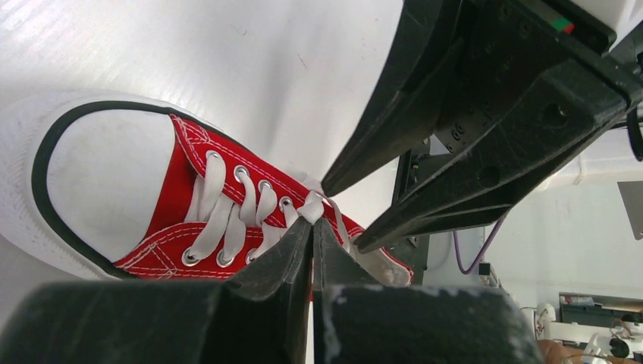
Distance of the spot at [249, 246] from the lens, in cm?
~16.4 cm
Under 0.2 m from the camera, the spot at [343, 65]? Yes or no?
no
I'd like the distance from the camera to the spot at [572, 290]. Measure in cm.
~211.4 cm
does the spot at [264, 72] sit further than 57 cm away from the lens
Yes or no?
no
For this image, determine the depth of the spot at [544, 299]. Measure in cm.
~217.4 cm
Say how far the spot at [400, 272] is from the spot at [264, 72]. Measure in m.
~0.191 m
